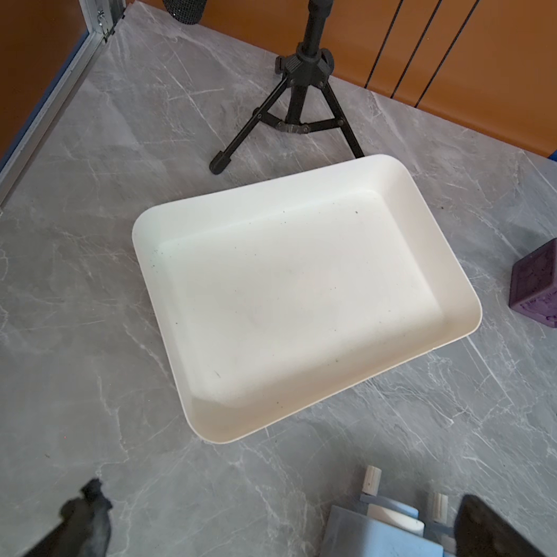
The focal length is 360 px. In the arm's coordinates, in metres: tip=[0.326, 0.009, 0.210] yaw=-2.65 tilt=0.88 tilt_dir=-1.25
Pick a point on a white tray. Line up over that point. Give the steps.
White tray: pixel (305, 280)
Going straight down, the gripper lands at: (235, 486)
Gap right in the image ≈ 0.057 m
Gap up in the image ≈ 0.167 m
Image right, in the arm's axes = (cos(yaw), sin(yaw)) = (cos(-2.65), sin(-2.65)) = (-0.882, -0.472)
Image up, in the arm's axes = (-sin(yaw), cos(yaw)) = (0.472, -0.882)
Move = gap right × image right + gap up × image up = 0.057 × (-0.882, -0.472) + 0.167 × (0.472, -0.882) = (0.029, -0.174) m
Goal = tip + move = (0.326, 0.009) + (0.029, -0.174) = (0.355, -0.165) m
Distance to move = √(0.029² + (-0.174)²) = 0.176 m
Lined up to begin with (within 0.02 m)? 0.176 ≥ 0.02, so no
